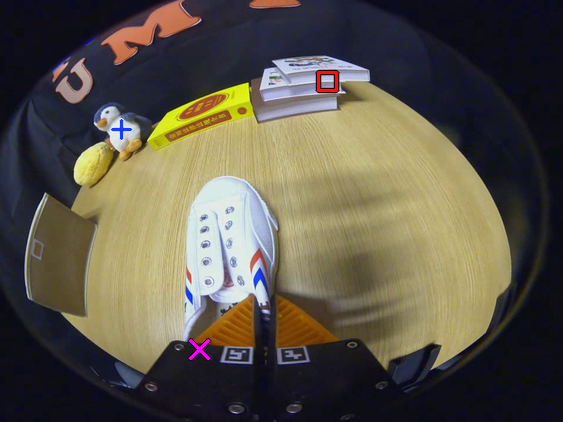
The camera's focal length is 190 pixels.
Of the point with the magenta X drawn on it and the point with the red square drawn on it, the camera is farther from the point with the red square drawn on it.
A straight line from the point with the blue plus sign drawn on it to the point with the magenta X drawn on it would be 59.6cm long.
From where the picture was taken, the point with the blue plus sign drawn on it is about 34.3cm away.
